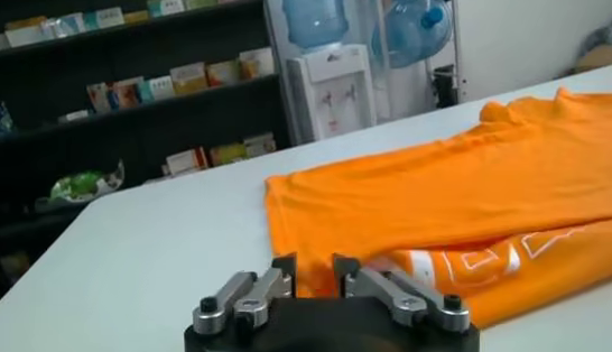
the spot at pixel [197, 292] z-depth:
304 millimetres
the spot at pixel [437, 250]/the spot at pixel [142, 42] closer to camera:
the spot at pixel [437, 250]
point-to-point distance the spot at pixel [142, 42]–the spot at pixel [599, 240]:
1826 millimetres
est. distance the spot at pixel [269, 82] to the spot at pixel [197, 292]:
1597 millimetres
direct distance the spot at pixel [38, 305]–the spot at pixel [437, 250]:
361 millimetres
